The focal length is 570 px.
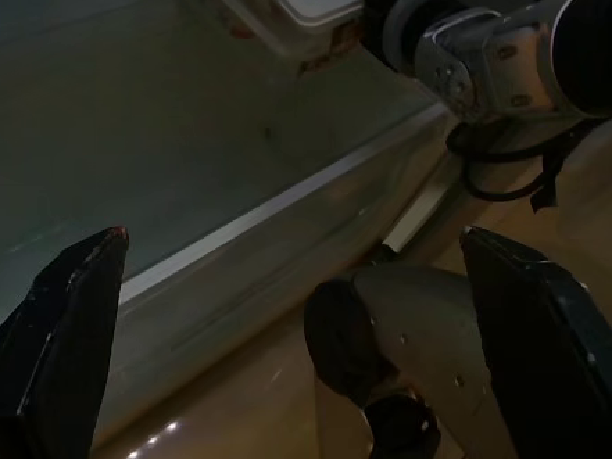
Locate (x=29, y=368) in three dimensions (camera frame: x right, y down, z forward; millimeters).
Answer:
(-35, 17, 70)

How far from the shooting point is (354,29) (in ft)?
1.44

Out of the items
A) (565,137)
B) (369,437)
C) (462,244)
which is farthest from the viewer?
(369,437)

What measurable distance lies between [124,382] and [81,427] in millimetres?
481

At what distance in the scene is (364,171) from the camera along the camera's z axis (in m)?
0.52

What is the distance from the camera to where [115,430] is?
22.83 inches

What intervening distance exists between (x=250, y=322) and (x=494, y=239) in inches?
21.53

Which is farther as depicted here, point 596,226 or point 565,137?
point 596,226

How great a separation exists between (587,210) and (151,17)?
440 millimetres

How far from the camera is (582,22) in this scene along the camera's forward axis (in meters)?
0.25

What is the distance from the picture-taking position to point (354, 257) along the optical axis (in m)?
0.72

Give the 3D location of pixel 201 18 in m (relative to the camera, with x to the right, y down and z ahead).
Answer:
(-0.101, -0.205, 0.530)

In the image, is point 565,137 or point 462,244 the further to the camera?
point 565,137

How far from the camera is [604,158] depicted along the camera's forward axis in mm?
475

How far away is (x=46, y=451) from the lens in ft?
0.23

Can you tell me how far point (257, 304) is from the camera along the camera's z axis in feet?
2.01

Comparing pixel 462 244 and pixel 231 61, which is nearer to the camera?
pixel 462 244

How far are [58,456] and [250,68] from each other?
0.45 meters

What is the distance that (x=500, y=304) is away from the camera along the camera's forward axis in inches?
3.78

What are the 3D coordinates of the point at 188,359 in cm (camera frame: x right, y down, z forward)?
(-12.2, 13.4, 58.7)

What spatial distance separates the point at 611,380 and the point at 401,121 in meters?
0.49

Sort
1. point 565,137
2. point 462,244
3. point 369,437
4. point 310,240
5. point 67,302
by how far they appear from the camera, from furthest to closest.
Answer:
1. point 310,240
2. point 369,437
3. point 565,137
4. point 462,244
5. point 67,302

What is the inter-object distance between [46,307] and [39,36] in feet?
1.56
